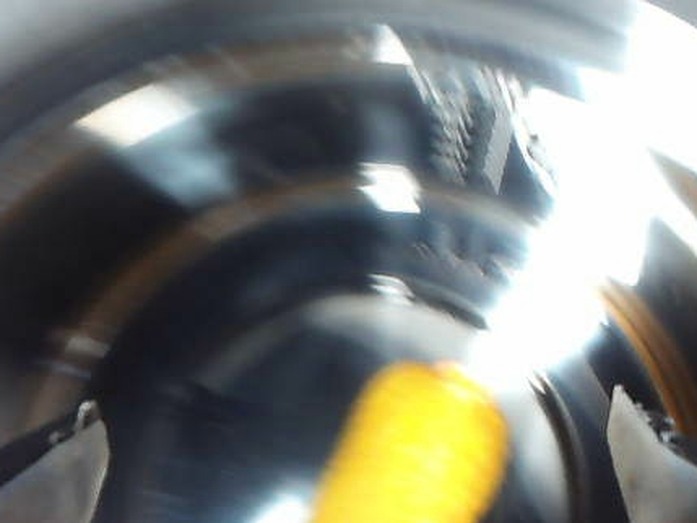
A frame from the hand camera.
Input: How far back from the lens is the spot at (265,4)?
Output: Around 174 mm
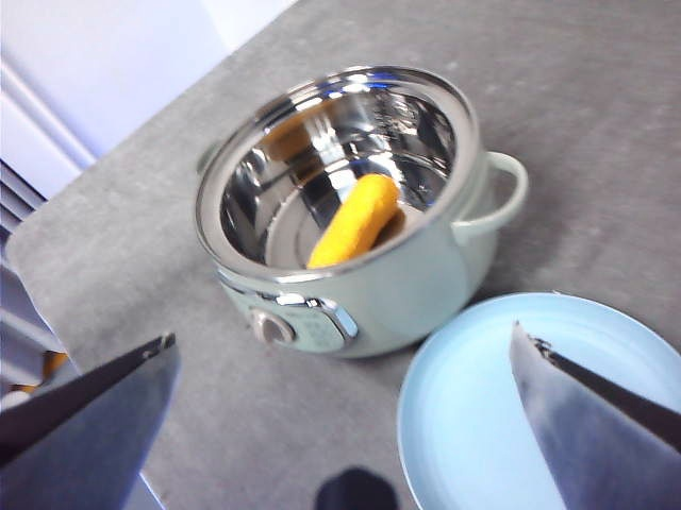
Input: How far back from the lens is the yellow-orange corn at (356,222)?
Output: Around 401 mm
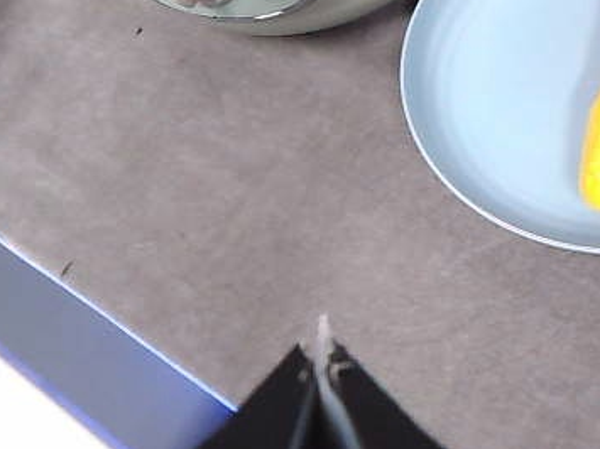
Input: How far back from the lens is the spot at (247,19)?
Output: Around 394 mm
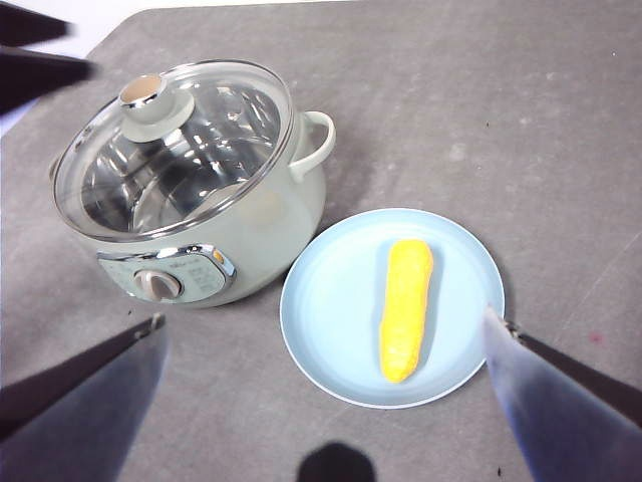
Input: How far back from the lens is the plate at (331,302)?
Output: Around 438 mm
